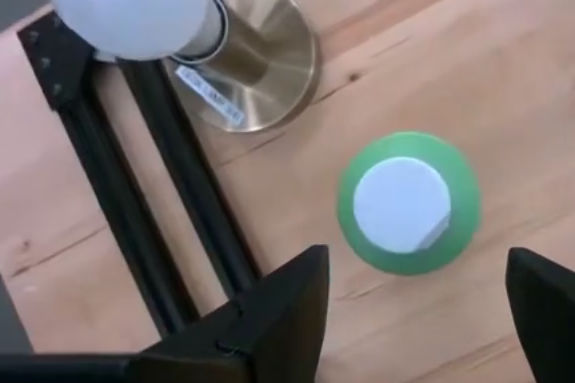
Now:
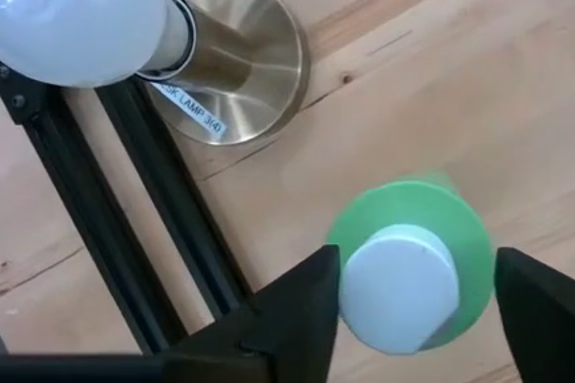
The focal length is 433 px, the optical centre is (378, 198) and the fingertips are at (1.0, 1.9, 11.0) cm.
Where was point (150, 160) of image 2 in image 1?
[172, 146]
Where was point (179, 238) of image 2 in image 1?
[197, 219]
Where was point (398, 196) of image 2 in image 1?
[397, 141]
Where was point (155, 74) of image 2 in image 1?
[188, 59]
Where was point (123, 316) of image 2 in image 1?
[140, 291]
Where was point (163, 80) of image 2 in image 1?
[194, 65]
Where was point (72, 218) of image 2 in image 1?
[97, 197]
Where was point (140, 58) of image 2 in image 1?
[186, 38]
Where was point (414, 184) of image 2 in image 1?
[416, 137]
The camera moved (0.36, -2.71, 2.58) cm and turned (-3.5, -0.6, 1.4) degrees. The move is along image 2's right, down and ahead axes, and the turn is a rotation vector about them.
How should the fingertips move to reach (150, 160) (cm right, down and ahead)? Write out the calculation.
In image 1: (172, 146)
Lens distortion: small
Without the rotation = (172, 146) rotated by (3.5, 0.6, -1.4) degrees = (174, 124)
Shift in y = 124 - 160 = -36 px
Pixels from centre = 124 - 198 = -74 px
Depth = (focal length * move down - pixels from centre * move ahead) / shift = (433 * (-2.71) - (-74) * 2.58) / (-36) = (-1173.43 - (-190.92)) / (-36) = -982.51 / (-36) = 27.3 cm
Right of the camera ~ -14.6 cm
Down from the camera ~ -2.4 cm
From the fingertips = (right, down, depth) - fingertips = (-14.6, -2.4, 27.3) - (1.0, 1.9, 11.0) = (-15.6, -4.3, 16.3) cm
Between the fingers? no
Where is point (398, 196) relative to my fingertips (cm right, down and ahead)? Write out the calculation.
In image 1: (397, 141)
Lens distortion: small
Without the rotation = (397, 141) rotated by (3.5, 0.6, -1.4) degrees = (400, 113)
Shift in y = 113 - 196 = -83 px
Pixels from centre = 113 - 198 = -85 px
Depth = (focal length * move down - pixels from centre * move ahead) / shift = (433 * (-2.71) - (-85) * 2.58) / (-83) = (-1173.43 - (-219.3)) / (-83) = -954.13 / (-83) = 11.5 cm
Right of the camera = (x - centre x) * depth / focal length = (398 - 378) * 11.5 / 433 = 0.5 cm
Down from the camera = (y - centre y) * depth / focal length = (196 - 198) * 11.5 / 433 = -0.1 cm
From the fingertips = (right, down, depth) - fingertips = (0.5, -0.1, 11.5) - (1.0, 1.9, 11.0) = (-0.5, -2.0, 0.5) cm
Between the fingers? maybe
